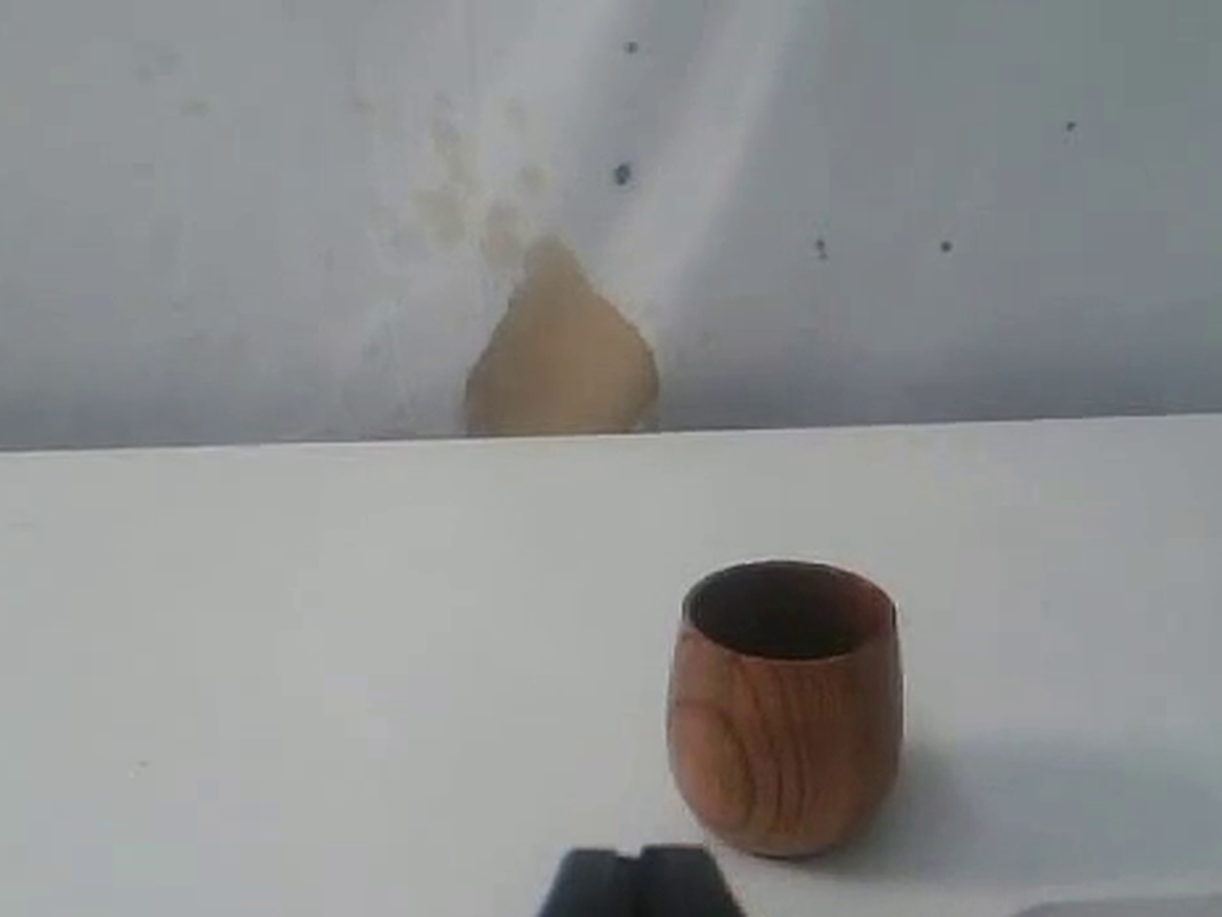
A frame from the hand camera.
- width of the wooden cup? Use centimeters. Return JSON.
- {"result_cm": 7.0}
- What depth does the camera see the wooden cup at? Use centimeters. Return JSON.
- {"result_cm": 37.0}
